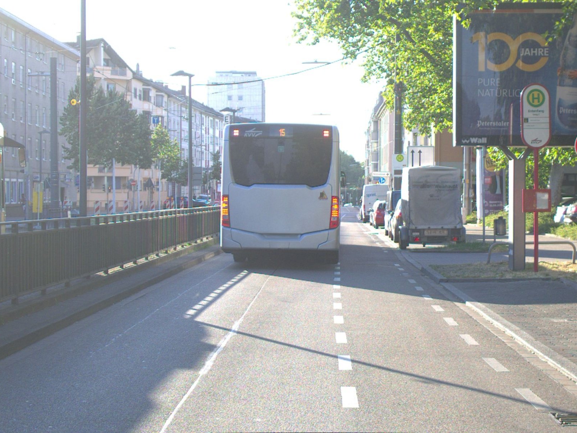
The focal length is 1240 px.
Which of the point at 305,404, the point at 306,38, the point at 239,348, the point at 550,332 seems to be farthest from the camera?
the point at 306,38

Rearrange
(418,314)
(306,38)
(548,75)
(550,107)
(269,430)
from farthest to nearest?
(306,38) → (548,75) → (550,107) → (418,314) → (269,430)

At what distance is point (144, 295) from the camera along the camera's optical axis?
18.7 meters

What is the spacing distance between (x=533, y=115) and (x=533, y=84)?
2228 mm

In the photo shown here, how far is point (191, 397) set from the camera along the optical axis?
9.54m

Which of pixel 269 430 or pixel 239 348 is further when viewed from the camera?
pixel 239 348

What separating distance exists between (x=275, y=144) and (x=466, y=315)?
9.78 meters

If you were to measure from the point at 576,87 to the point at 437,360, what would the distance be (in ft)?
45.9

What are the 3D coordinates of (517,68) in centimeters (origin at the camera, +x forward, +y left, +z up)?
(2458, -456, 294)

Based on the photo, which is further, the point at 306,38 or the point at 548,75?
the point at 306,38

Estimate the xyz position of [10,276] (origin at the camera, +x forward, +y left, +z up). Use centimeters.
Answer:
(1343, 301, -65)

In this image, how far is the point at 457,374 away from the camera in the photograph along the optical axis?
35.8 feet

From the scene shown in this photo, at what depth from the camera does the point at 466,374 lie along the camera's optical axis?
35.7 feet

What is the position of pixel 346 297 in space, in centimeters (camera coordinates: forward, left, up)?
(1932, -91, -126)

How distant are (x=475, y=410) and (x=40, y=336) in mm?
5251

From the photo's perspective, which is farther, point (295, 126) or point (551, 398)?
point (295, 126)

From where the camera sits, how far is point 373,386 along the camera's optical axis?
33.2ft

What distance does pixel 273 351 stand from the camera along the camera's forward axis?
1232cm

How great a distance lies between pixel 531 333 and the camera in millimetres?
13974

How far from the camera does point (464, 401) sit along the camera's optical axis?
9.46 metres

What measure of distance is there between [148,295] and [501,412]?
1051 cm

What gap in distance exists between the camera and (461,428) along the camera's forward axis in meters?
8.31

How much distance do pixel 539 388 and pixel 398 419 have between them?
2.00 meters
